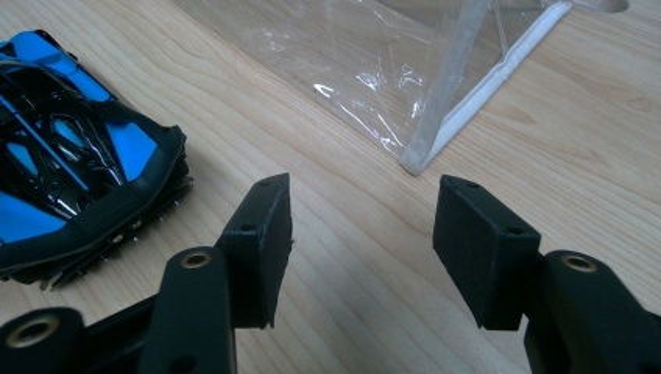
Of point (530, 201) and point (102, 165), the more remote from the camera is point (530, 201).
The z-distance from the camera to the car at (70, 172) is 11.1 centimetres.
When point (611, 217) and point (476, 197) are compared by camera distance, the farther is point (611, 217).
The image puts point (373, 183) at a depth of 14.9 centimetres.
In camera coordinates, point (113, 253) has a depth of 12.6 centimetres.
